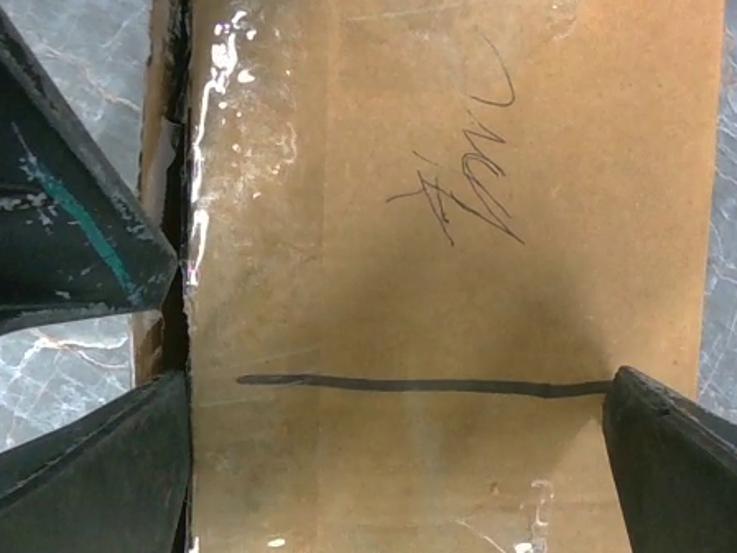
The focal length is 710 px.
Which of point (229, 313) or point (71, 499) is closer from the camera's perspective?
point (71, 499)

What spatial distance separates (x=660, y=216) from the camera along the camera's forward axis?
0.152 m

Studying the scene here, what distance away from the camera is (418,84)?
0.142 meters

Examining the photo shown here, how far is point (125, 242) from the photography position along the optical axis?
0.400ft

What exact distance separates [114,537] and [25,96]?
0.064m

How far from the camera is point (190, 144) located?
0.139m

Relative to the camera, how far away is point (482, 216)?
0.480 ft

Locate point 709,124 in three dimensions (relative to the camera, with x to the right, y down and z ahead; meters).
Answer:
(0.075, -0.033, 0.152)

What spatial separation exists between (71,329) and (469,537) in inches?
7.73

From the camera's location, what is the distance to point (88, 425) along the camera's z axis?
111mm

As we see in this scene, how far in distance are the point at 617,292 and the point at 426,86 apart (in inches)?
2.36

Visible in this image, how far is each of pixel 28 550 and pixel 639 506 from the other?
0.319 ft

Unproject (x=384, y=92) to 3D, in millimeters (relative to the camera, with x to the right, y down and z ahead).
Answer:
(3, -36, 141)

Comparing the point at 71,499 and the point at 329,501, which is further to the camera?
the point at 329,501

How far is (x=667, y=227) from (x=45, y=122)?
0.399 ft

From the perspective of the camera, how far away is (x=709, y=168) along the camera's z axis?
153 millimetres

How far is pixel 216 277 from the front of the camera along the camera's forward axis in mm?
141

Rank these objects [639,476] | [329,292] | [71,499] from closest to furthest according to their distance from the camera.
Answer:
[71,499] < [639,476] < [329,292]

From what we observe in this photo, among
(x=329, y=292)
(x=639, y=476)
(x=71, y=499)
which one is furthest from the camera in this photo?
(x=329, y=292)

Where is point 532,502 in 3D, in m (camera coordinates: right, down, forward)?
(0.036, 0.050, 0.153)

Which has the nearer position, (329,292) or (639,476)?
(639,476)

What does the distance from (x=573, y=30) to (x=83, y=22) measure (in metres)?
0.206

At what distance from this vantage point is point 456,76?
0.143 metres
